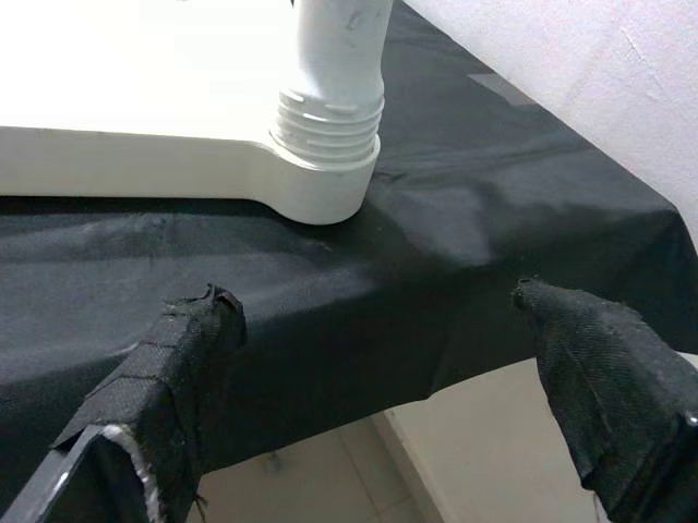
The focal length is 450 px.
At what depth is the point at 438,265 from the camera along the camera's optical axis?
0.23 m

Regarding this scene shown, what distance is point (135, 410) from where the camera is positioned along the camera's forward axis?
6.1cm

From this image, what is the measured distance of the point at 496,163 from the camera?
1.016 ft

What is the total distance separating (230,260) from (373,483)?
72.7 centimetres

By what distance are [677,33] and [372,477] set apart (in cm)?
77.1

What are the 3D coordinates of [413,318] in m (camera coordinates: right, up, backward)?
(0.033, -0.030, -0.233)

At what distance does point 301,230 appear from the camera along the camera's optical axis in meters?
0.23

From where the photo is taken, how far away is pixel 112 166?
0.20 metres

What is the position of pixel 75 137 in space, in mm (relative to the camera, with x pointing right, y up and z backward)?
(-120, 54, -192)

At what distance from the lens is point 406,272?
0.22m

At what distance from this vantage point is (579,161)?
33.4 centimetres

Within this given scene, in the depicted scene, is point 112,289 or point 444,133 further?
point 444,133

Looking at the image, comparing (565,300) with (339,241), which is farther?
(339,241)

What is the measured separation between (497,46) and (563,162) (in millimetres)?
182

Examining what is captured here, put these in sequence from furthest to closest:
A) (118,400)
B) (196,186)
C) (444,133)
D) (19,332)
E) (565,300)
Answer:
(444,133)
(196,186)
(19,332)
(565,300)
(118,400)

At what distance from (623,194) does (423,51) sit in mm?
246

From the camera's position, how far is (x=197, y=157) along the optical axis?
20.8 cm

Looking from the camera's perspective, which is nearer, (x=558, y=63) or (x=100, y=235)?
(x=100, y=235)

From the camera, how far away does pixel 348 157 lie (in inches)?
7.91

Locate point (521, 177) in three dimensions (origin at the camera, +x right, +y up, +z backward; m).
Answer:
(0.117, 0.058, -0.302)

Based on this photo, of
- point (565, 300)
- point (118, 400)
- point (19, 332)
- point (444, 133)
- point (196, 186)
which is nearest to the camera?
point (118, 400)

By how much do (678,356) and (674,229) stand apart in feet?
0.99
